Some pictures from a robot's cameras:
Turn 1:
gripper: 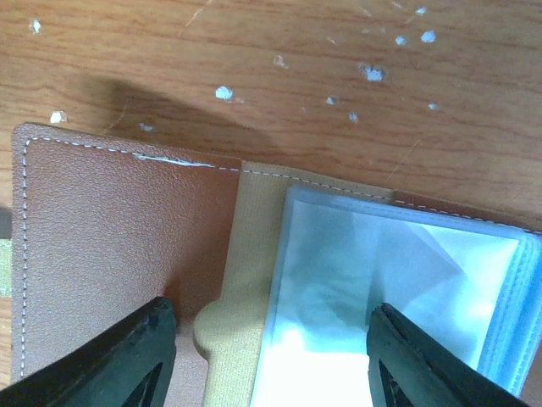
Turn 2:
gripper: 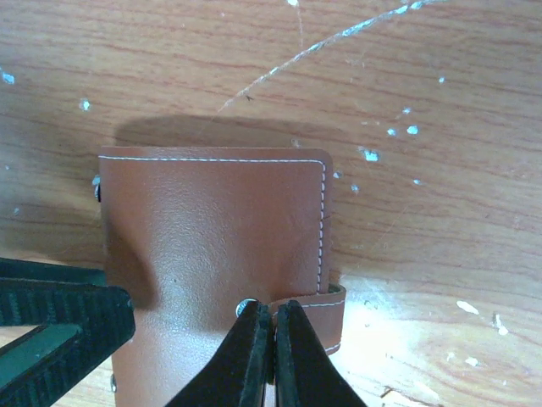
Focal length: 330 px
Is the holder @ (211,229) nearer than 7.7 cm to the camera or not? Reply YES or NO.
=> NO
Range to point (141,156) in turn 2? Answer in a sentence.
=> It's 10.3 cm away.
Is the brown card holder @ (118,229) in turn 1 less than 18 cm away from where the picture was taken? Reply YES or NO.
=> YES
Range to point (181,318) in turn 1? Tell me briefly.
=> About 10.7 cm.
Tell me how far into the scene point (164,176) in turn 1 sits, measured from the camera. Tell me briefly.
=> Close to 9.6 cm.
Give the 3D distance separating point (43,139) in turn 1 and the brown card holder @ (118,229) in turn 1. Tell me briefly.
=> approx 3.3 cm
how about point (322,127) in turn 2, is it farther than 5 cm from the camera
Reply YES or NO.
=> YES
